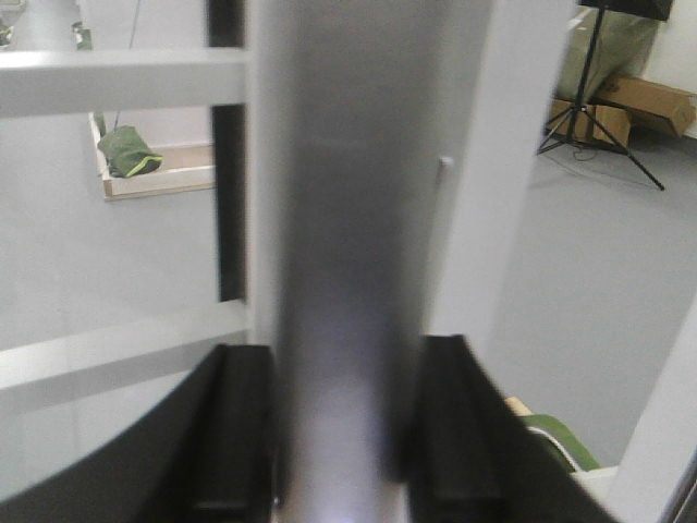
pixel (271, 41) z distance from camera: 3.3in
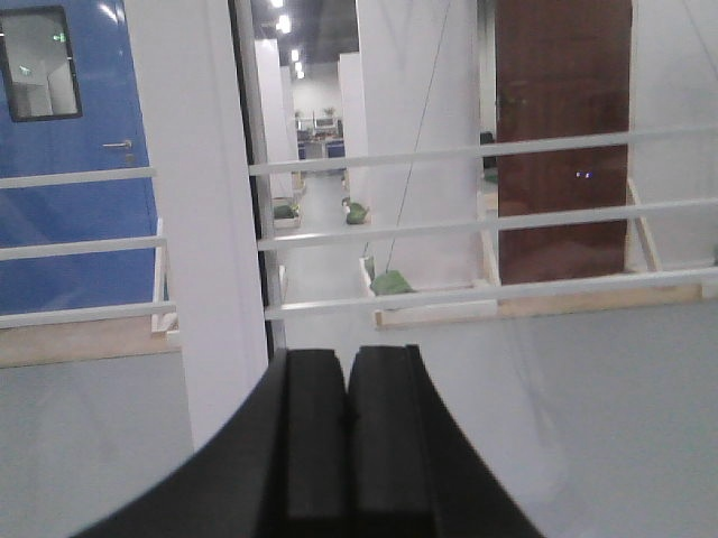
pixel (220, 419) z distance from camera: 20.2in
